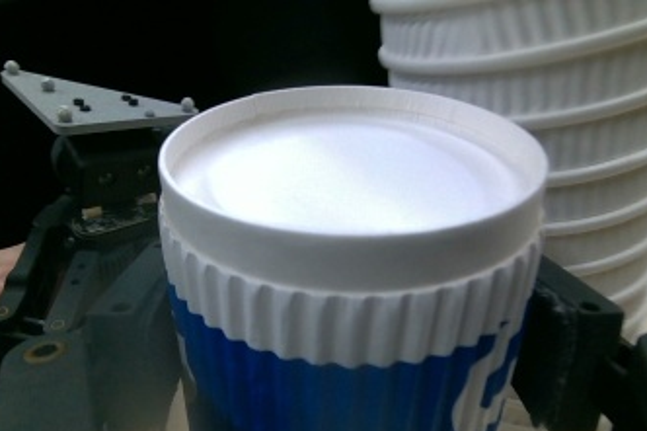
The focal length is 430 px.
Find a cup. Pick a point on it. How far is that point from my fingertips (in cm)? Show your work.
Where the fingertips would meet: pixel (331, 258), depth ≈ 11.2 cm
Cup: pixel (351, 203), depth ≈ 6.4 cm
Ahead = object depth − fingertip depth = 6.4 − 11.2 = -4.8 cm
Right of the fingertips ≈ -0.1 cm
Down from the fingertips ≈ -1.1 cm
Distance = √(ahead² + right² + down²) = √((-4.8)² + (-0.1)² + (-1.1)²) = 4.9 cm
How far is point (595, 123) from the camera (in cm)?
10.0
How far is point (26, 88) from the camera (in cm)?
18.5
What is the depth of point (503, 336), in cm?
6.3
